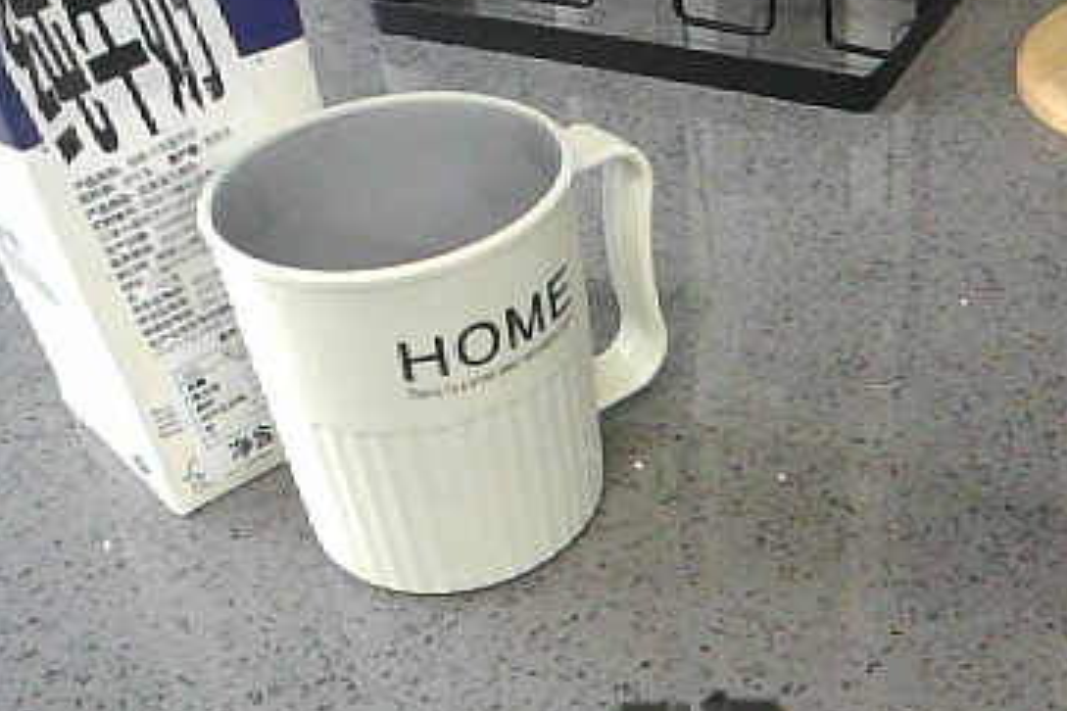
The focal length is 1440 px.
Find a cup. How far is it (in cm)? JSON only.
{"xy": [395, 236], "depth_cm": 38.1}
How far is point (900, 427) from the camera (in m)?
0.39
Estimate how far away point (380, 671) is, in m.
0.34
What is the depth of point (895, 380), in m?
0.41
